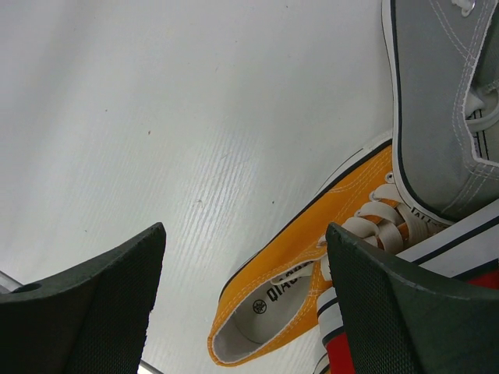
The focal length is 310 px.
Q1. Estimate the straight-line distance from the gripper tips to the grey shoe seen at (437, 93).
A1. About 5.0 inches.

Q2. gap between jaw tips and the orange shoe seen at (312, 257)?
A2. 2.3 inches away.

